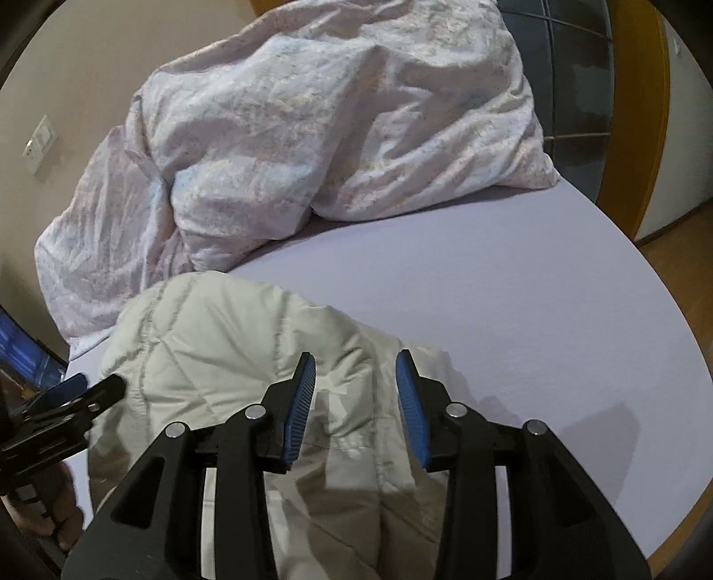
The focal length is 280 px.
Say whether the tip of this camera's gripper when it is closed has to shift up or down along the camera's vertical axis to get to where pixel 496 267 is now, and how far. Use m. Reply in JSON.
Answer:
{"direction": "up", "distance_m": 0.060}

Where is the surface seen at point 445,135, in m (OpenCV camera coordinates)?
(0.114, -0.196, 0.297)

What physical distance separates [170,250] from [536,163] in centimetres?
57.5

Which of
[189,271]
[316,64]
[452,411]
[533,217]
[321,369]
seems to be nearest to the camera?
[452,411]

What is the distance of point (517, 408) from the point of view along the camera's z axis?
7.18 inches

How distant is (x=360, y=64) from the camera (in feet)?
0.761

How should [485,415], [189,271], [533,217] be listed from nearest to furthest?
1. [485,415]
2. [533,217]
3. [189,271]

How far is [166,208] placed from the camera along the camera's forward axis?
0.348 metres

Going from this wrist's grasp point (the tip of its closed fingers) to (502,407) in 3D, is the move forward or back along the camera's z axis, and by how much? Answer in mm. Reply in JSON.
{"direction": "forward", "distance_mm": 58}

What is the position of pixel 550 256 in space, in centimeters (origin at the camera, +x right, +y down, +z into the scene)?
(22.5, -3.8, 25.9)

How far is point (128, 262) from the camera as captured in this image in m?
0.354

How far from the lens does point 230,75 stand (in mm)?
248

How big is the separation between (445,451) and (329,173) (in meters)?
0.332

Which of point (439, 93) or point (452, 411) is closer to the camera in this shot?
point (452, 411)

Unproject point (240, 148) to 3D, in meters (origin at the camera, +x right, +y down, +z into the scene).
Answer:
(-0.150, -0.183, 0.299)

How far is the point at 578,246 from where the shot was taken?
253 millimetres

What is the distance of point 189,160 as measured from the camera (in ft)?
1.039

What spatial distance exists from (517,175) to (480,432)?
1.223 ft

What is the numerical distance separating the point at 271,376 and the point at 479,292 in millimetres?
220

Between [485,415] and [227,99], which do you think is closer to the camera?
[485,415]

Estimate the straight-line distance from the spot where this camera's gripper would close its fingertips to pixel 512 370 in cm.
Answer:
15.8

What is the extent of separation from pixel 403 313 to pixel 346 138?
219 millimetres

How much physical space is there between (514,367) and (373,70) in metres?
0.344

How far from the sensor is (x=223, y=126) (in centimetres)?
27.4

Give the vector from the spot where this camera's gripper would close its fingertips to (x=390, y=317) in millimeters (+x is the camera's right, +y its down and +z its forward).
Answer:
(33, -8, 144)

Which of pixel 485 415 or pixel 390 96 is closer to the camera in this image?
pixel 485 415

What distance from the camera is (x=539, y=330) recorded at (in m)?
0.216
